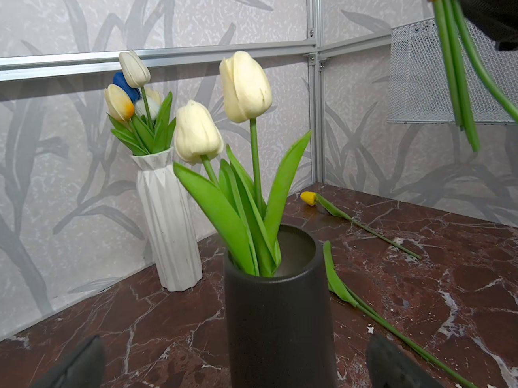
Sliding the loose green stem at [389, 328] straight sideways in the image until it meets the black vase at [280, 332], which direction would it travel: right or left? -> Left
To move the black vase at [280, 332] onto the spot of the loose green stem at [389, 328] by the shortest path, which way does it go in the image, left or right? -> Right
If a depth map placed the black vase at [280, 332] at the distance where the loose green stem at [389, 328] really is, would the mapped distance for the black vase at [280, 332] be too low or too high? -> Too high
